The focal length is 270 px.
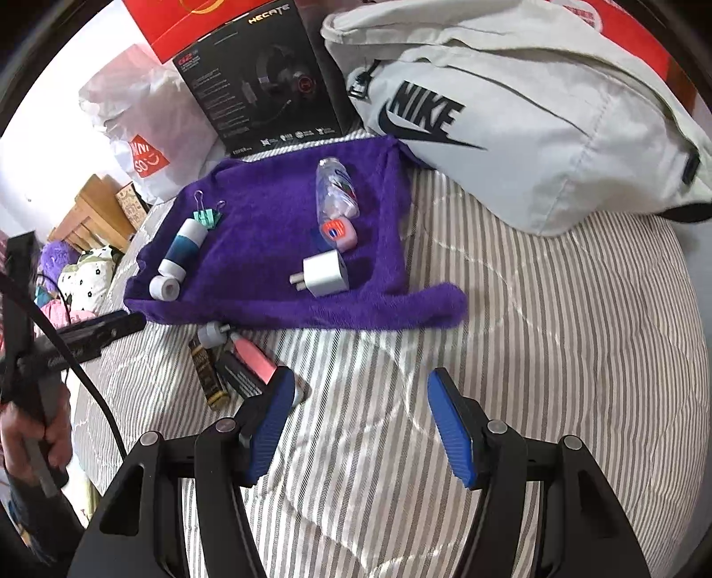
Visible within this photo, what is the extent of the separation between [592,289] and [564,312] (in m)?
0.04

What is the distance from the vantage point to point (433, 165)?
241 millimetres

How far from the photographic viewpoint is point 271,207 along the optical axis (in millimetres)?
289

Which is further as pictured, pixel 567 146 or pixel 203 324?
pixel 203 324

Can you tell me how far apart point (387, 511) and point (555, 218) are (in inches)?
9.79

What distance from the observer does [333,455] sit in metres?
0.17

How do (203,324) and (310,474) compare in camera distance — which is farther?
(203,324)

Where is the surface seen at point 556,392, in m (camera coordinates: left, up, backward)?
(-0.134, -0.062, -0.147)

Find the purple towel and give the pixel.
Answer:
[267,222]

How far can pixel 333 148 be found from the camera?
26.8 cm

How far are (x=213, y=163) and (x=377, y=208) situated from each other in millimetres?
337

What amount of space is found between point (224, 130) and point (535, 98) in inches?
16.68

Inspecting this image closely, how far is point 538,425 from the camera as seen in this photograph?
0.465 feet

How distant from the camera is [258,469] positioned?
65 mm

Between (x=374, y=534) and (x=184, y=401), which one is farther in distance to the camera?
(x=184, y=401)

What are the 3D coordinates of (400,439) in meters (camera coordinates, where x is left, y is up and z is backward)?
(-0.025, -0.089, -0.162)

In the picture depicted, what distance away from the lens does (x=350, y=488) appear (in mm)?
152

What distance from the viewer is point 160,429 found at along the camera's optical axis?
0.654 ft
